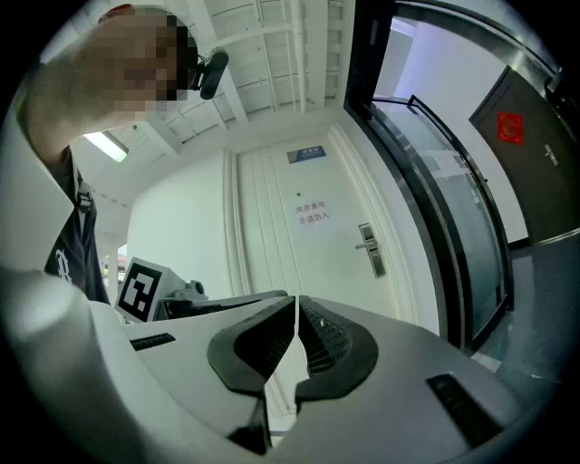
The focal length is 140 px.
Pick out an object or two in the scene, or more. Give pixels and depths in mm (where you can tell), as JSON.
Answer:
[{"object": "glass doors", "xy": [452, 208]}, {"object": "door lock", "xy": [369, 249], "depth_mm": 716}]

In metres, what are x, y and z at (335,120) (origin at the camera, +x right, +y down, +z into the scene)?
(0.379, -0.980, 0.995)

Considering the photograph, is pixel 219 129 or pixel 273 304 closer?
pixel 273 304

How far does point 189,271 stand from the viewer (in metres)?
0.740

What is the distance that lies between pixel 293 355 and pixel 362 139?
156.4 centimetres

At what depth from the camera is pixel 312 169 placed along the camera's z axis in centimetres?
89.7

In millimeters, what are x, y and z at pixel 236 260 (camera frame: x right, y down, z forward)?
(-320, 174, 739)

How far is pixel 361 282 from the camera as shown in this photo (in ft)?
2.251

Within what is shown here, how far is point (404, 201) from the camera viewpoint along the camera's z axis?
0.748 m

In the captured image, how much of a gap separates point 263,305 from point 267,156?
3.559ft

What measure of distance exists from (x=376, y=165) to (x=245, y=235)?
1019 mm

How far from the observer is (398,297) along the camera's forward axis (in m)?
0.609

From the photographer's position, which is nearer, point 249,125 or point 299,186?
point 299,186

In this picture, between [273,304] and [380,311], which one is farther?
[380,311]

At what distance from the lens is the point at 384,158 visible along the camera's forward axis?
832mm

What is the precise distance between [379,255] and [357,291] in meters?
0.240

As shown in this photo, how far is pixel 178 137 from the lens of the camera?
106.7cm

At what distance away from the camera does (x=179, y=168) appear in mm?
1017
